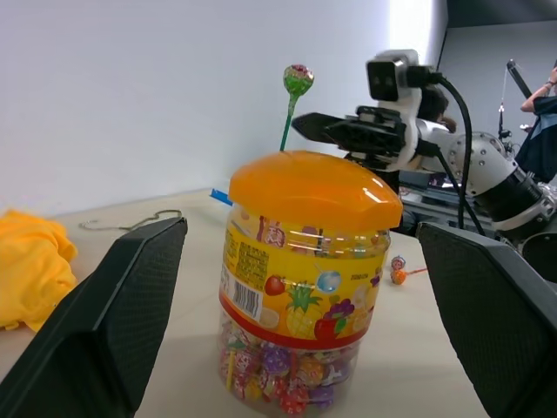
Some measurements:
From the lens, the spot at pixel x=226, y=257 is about 28.5 cm away.
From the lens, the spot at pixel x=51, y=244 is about 41.0 cm away.
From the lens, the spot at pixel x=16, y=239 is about 39.3 cm away.
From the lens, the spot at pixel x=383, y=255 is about 27.4 cm away.
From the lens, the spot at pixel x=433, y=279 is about 9.4 cm away.
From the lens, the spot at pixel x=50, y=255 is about 38.8 cm away.
